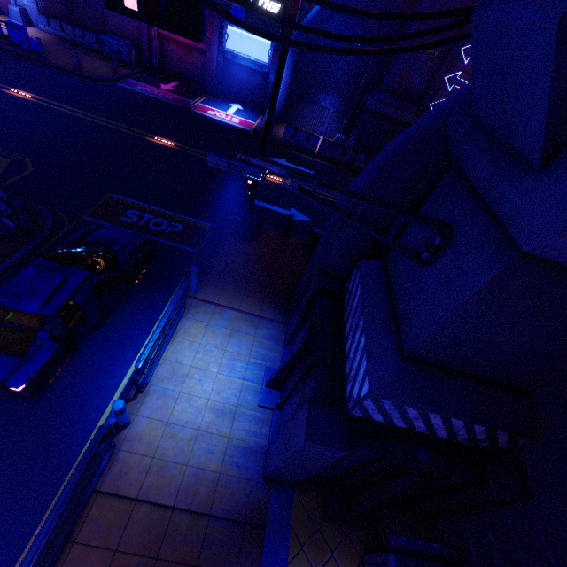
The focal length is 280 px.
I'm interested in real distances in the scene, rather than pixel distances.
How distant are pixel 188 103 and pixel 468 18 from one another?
2030cm

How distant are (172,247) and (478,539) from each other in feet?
35.9

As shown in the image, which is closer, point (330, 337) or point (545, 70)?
point (545, 70)

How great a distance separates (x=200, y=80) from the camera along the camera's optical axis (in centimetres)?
2366

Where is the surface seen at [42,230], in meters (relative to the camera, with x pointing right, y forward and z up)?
(-7.65, 8.98, 1.67)

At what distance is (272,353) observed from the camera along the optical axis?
8.25 metres

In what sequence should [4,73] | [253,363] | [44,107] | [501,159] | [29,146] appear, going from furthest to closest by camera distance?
[4,73], [44,107], [29,146], [253,363], [501,159]

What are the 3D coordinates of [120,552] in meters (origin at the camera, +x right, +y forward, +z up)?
(-2.79, 4.84, -4.59)

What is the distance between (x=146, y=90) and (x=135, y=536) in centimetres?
2435

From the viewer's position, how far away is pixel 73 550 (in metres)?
4.71

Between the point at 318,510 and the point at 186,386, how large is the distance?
398 centimetres

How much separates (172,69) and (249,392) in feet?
89.8

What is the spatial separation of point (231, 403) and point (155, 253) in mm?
5865

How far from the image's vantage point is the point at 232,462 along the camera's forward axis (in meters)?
6.17

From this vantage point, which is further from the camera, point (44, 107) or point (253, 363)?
point (44, 107)

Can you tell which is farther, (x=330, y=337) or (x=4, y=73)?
(x=4, y=73)

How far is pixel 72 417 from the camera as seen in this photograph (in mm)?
6086

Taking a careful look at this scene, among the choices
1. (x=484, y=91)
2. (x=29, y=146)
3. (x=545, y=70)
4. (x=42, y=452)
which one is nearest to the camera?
(x=545, y=70)

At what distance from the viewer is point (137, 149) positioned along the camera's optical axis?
14.3m

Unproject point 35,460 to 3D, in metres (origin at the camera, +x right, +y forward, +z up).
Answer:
(-4.79, 5.48, -3.42)

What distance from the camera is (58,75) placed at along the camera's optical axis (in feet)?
57.7

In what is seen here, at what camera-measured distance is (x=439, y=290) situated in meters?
3.56

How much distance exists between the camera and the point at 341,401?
478cm
